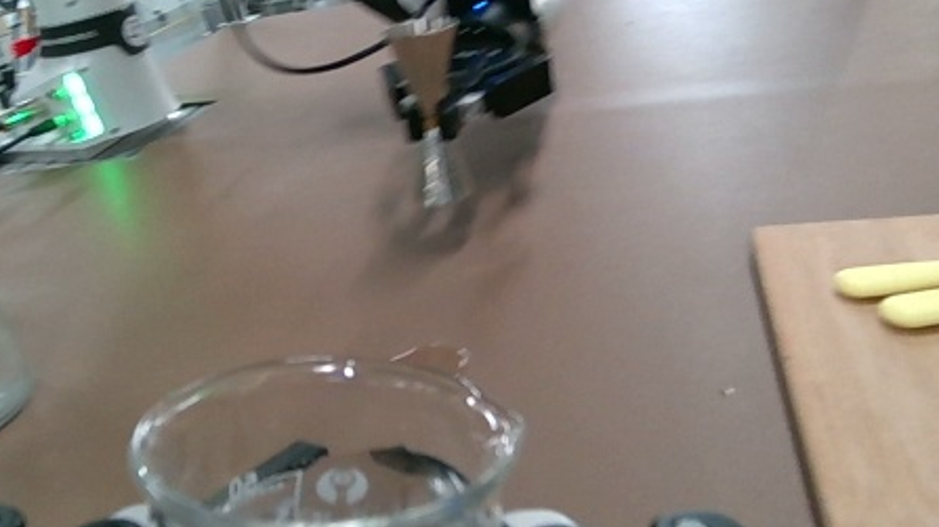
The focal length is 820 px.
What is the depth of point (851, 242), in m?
0.43
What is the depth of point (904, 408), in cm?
31.8
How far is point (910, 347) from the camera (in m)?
0.35
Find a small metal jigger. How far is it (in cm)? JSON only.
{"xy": [421, 43], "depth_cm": 52.7}
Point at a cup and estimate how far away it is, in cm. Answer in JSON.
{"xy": [324, 490], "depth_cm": 15.9}
